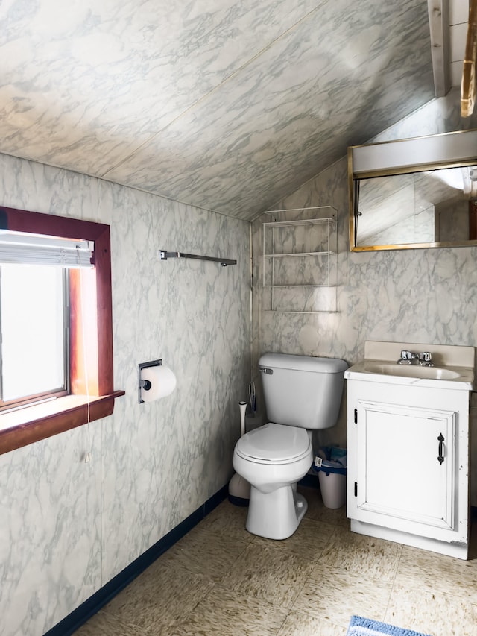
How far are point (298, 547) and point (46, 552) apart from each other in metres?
1.27

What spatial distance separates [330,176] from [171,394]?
1.70 meters

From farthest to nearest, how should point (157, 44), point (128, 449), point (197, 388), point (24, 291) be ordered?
point (197, 388) → point (128, 449) → point (24, 291) → point (157, 44)

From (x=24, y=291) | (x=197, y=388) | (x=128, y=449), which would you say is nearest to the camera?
(x=24, y=291)

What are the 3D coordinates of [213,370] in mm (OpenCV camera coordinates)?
(-149, 311, 2760)

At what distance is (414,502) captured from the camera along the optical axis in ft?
7.66

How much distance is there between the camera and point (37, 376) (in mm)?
1800

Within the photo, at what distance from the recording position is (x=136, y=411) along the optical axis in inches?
84.0

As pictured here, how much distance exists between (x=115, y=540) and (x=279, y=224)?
2.10m

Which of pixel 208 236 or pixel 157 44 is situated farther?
pixel 208 236

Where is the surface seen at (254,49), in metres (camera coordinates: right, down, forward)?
(0.06, -0.95, 1.64)

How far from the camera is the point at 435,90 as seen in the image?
2.46 meters

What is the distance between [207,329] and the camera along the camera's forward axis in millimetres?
2686

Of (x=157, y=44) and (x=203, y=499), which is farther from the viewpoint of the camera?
(x=203, y=499)

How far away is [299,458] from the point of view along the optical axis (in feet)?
7.84

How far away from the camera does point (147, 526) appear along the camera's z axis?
2211mm

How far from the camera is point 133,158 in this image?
187 cm

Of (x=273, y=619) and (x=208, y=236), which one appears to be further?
(x=208, y=236)

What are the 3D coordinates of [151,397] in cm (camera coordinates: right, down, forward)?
(-40, 36, 212)

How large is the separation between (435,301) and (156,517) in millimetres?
1935

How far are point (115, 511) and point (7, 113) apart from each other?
159 centimetres

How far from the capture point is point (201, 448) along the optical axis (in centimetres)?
265

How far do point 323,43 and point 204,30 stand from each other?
0.57 m
